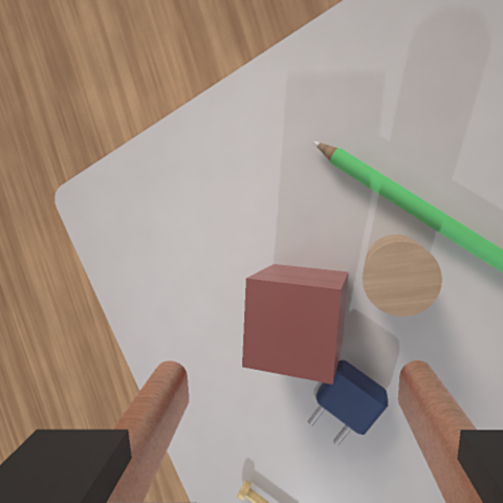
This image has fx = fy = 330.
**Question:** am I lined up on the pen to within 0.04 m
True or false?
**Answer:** False

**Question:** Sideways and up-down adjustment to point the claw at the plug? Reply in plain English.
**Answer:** 0.034 m to the right and 0.050 m down in the end effector's frame.

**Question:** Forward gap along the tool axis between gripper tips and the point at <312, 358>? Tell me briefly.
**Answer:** Something like 0.039 m.

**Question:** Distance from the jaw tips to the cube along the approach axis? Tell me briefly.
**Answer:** 0.043 m along the approach axis.

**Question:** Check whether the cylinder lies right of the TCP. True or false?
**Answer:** True

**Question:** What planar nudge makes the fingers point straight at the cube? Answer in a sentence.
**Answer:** I'd say 0.001 m to the right and 0.006 m up.

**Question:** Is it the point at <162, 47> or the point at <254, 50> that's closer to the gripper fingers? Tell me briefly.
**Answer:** closer: the point at <254, 50>

